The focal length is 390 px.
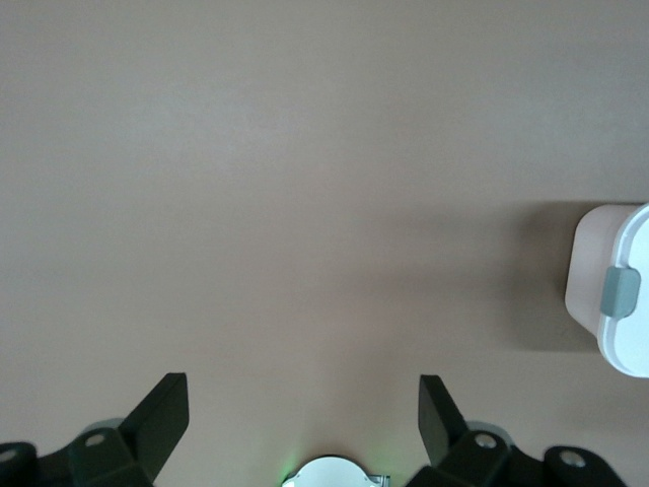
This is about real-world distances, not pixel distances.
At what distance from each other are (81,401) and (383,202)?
0.66 metres

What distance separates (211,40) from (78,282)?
0.46 m

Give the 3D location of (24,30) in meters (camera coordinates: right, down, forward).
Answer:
(-0.459, -0.329, 0.593)

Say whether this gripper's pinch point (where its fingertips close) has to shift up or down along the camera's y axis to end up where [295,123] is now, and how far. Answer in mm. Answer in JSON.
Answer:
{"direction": "up", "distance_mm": 256}

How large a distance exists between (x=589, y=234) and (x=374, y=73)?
1.314 ft

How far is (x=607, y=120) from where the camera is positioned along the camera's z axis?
1.953 feet

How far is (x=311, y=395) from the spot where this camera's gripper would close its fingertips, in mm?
576

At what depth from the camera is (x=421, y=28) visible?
22.71 inches

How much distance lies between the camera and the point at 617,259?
0.49 meters

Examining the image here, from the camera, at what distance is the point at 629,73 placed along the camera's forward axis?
1.907ft

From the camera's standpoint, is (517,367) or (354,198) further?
(517,367)

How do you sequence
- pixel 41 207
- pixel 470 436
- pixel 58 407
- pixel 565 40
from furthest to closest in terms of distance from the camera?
pixel 58 407 → pixel 41 207 → pixel 565 40 → pixel 470 436

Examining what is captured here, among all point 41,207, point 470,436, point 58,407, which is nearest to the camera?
point 470,436

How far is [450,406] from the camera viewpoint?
0.408ft

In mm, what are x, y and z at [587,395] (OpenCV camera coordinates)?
(460, 260, 689)

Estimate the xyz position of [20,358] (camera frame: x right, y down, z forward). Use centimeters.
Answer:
(-55.6, 20.0, 70.5)

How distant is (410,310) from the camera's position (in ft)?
2.19

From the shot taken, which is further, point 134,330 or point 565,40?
point 134,330

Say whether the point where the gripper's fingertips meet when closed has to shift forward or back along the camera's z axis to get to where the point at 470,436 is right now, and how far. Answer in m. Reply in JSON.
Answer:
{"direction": "back", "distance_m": 0.056}

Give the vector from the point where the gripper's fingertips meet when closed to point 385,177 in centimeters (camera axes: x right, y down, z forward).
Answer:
(10.2, -17.4, 45.8)

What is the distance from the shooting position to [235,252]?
2.146 feet

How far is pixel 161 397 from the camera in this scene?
13.0 cm

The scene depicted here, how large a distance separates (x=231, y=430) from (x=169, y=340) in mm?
205

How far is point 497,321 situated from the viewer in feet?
2.18

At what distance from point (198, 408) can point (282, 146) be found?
492 millimetres

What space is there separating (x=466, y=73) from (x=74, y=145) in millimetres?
625
